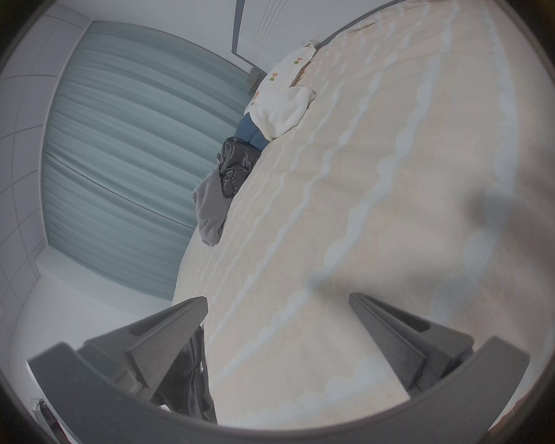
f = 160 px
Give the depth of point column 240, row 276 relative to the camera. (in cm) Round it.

23 centimeters

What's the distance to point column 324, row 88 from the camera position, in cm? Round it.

25 centimeters

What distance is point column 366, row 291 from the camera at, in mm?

86 millimeters

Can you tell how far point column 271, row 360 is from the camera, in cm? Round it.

12 centimeters

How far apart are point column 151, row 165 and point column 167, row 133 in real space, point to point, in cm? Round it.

35 centimeters

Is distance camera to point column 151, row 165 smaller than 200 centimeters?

Yep

